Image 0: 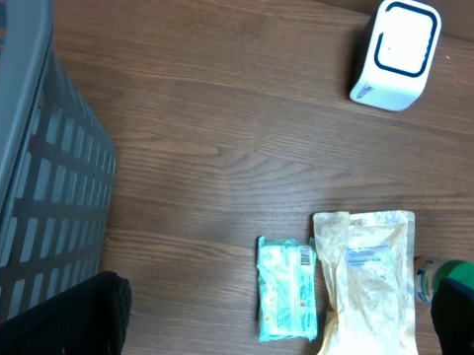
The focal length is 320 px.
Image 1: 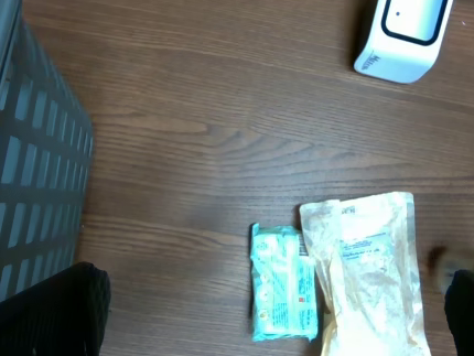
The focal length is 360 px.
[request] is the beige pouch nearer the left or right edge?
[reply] Right
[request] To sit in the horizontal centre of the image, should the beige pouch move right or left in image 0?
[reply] Left
